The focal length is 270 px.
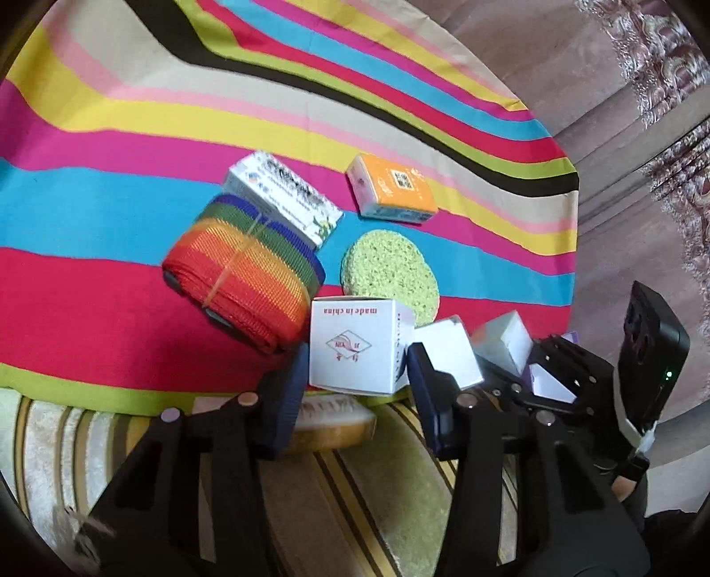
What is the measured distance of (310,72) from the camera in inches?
11.03

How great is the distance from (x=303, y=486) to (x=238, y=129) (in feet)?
0.779

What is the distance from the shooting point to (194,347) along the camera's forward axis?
0.113m

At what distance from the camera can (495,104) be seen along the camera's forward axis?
0.498m

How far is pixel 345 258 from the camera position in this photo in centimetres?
17.7

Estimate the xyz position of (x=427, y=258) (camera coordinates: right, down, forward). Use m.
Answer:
(0.061, -0.018, 0.237)

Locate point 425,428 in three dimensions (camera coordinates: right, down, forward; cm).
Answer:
(2.2, 4.8, 7.6)

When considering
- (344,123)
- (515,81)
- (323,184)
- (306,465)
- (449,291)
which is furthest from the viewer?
(515,81)

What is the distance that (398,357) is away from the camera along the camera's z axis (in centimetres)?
11.0

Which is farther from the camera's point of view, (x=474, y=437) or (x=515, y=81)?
(x=515, y=81)

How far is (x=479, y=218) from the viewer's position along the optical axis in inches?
13.44

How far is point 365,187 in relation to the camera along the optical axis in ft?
0.653

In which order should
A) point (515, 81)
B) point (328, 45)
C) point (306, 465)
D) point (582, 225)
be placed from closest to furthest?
point (306, 465) → point (328, 45) → point (515, 81) → point (582, 225)

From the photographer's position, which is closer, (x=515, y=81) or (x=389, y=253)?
(x=389, y=253)

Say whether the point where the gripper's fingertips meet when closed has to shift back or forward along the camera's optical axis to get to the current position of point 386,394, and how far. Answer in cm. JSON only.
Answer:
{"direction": "back", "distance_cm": 2.7}

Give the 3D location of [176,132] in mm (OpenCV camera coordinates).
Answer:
(-135, -109, 147)

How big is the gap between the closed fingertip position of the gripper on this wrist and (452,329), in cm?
6.8

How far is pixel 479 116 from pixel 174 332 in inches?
25.78

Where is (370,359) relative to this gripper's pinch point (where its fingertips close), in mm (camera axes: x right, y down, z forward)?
(5, -2, -23)

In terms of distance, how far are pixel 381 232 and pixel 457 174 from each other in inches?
9.68

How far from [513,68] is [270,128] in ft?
2.112

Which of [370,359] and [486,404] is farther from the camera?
[370,359]

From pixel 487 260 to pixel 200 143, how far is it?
12.51 inches

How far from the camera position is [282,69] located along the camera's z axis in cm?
25.1

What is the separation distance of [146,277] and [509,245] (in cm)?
43.1

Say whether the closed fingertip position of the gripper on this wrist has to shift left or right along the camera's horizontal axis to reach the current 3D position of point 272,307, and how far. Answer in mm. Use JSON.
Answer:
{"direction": "left", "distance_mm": 37}

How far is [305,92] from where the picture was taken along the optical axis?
0.820ft
